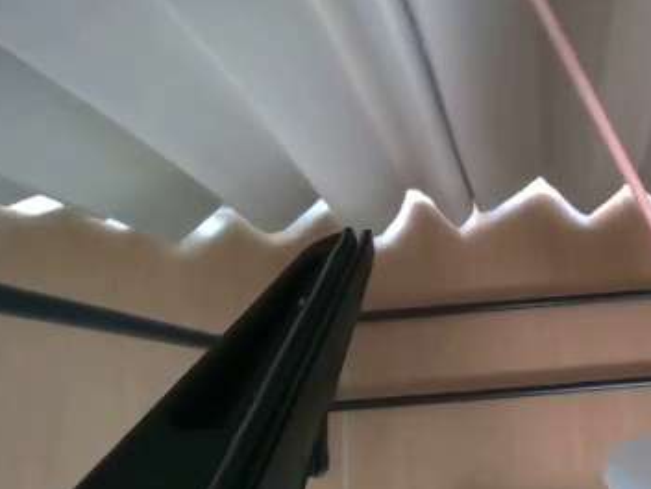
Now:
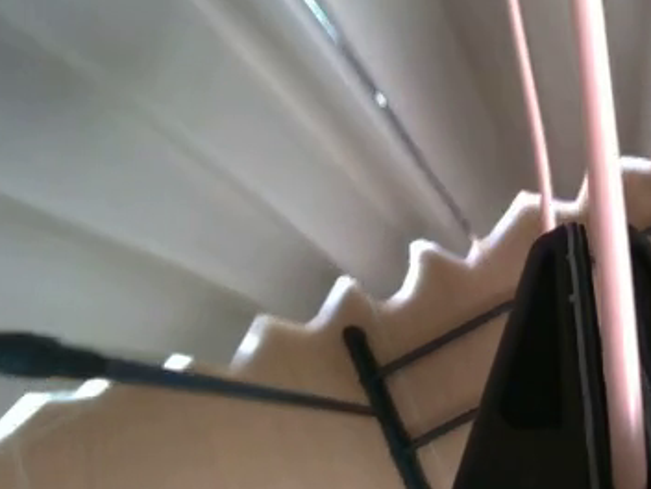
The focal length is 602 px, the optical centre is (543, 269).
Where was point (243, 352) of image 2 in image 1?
[197, 237]
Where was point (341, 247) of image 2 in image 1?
[326, 175]
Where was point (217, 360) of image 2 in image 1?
[165, 236]
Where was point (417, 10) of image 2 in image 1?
out of view
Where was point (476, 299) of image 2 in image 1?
[451, 282]
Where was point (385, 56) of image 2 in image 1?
[445, 23]
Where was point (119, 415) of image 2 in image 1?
[44, 242]
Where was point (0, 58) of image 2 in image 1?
out of view
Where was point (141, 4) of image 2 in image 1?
out of view
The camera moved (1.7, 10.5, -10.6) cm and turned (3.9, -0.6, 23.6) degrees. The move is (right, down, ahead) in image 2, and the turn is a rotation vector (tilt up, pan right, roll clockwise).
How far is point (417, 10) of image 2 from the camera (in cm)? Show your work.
In image 1: out of view, so can't triangulate
Estimated depth ≈ 65.2 cm
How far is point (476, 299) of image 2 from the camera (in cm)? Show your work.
In image 1: (451, 282)
Lens distortion: small
Corrected for the turn = (451, 282) rotated by (-3.9, 0.6, -23.6) degrees = (478, 357)
Disparity in y = 357 - 299 = 58 px
Pixels from centre = 357 - 269 = 88 px
Depth = (focal length · move down - pixels from centre · move ahead) / disparity = (602 · 10.5 - 88 · (-10.6)) / 58 = (6321 - (-932.8)) / 58 = 7253.8 / 58 = 125.1 cm
